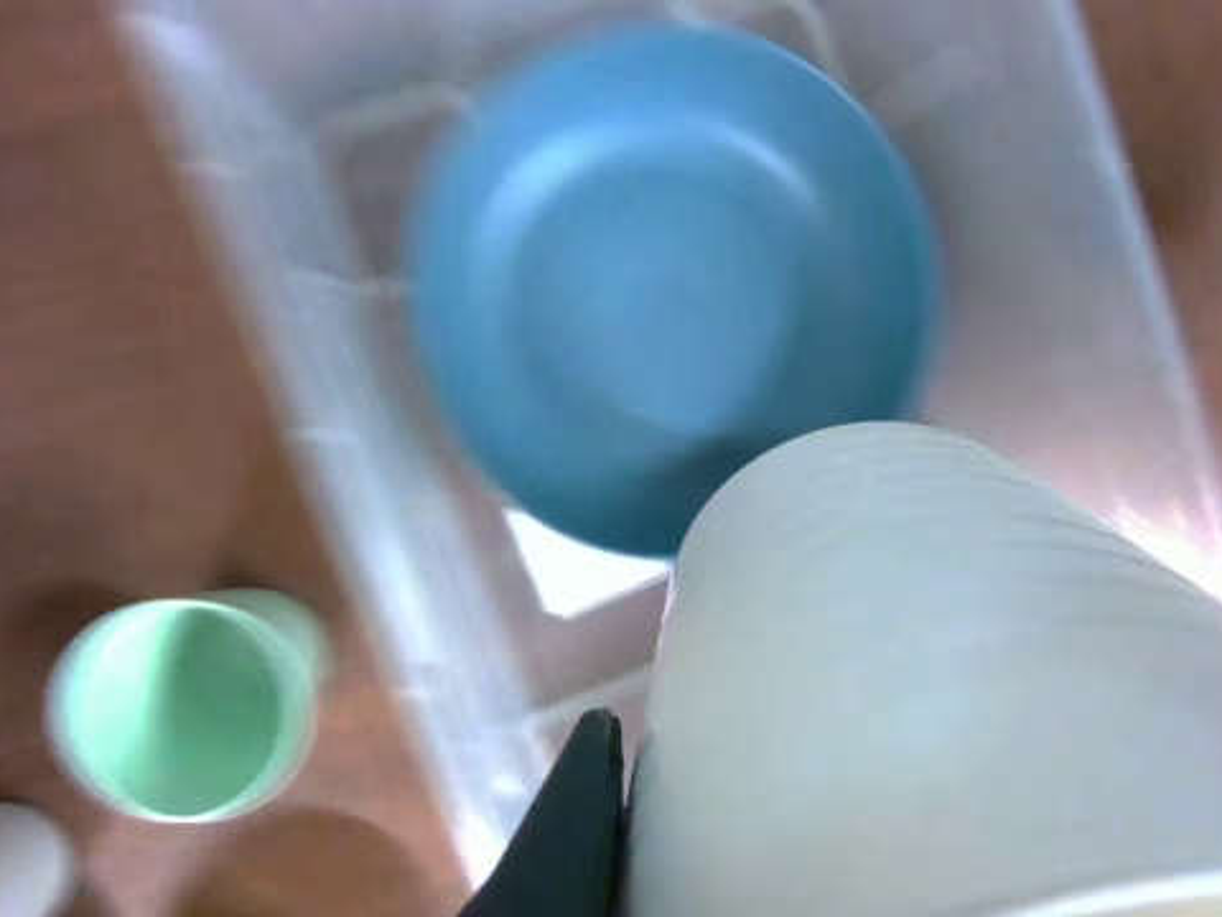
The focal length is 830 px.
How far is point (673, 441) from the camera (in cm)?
36.4
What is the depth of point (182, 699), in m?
0.345
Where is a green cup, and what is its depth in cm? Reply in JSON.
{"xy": [189, 676], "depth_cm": 35.2}
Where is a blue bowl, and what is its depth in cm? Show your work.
Position in the image: (675, 253)
Endpoints: (444, 404), (885, 136)
Apparent span = √((885 - 444)² + (404 - 136)²) = 516 px
True span ≈ 20.1 cm
Distance = focal length × true span / apparent span = 830 × 20.1 / 516 = 32.3 cm
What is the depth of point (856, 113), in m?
0.317
